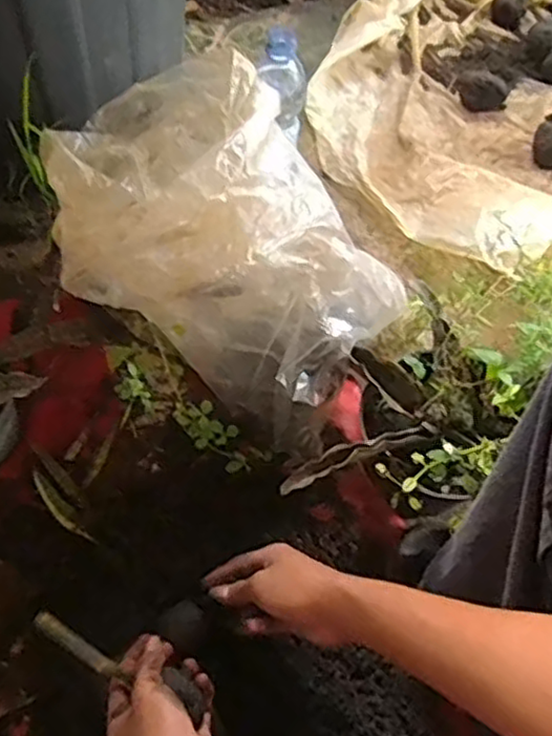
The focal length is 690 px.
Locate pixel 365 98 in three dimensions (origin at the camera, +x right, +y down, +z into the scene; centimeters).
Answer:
(12.0, -38.3, 100.4)

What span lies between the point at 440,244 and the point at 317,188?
11.00 inches

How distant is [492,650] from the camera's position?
15.81 inches

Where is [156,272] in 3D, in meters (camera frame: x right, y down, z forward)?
(-0.105, -0.083, 0.586)

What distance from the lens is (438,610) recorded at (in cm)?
44.4

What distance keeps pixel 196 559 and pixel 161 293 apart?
26.5cm

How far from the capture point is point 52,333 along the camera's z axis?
0.690 meters

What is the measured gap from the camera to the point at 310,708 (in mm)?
610

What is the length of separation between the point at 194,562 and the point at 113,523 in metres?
0.091

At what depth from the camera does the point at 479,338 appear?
1.994 ft

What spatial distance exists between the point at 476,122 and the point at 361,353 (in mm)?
514

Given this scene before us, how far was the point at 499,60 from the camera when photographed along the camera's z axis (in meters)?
1.019

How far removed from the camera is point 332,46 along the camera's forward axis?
1032 mm

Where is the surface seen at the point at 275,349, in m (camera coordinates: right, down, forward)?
(-0.005, -0.018, 0.652)

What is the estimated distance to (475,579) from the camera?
1.821ft

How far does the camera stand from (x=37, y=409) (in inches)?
29.20

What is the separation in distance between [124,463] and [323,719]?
1.008 ft
